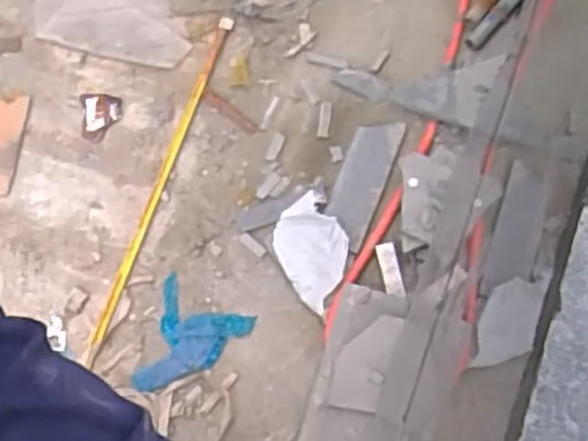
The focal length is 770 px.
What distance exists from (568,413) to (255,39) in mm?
1387

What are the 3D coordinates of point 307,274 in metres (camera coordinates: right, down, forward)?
(0.027, 0.105, 1.487)

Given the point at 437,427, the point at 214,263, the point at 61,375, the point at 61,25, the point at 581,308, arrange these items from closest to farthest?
the point at 61,375
the point at 581,308
the point at 437,427
the point at 214,263
the point at 61,25

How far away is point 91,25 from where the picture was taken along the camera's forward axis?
1.663 meters

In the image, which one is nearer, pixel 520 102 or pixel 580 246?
pixel 580 246

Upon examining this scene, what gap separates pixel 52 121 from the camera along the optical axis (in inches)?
63.92

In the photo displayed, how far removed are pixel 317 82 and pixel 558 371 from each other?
4.266 feet

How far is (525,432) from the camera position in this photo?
0.320 meters

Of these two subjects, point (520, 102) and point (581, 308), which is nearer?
point (581, 308)

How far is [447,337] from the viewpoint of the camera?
1.385 m

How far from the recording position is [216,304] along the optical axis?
151.7 centimetres

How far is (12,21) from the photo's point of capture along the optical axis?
1.696 m

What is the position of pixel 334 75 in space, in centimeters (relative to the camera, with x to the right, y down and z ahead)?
(8.2, -29.3, 156.6)

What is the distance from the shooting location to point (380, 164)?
4.917 ft

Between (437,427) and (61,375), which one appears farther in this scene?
(437,427)

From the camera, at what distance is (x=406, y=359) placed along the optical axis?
1.340 meters

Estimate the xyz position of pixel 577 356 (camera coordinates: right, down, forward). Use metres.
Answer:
(0.122, 0.059, 0.326)

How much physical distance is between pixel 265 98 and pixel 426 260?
47.5 cm

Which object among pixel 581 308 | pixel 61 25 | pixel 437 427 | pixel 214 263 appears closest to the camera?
pixel 581 308

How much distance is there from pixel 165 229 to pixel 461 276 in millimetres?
590

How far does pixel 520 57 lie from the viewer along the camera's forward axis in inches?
58.92

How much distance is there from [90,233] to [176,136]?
26.9 centimetres

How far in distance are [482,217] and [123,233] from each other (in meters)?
0.716
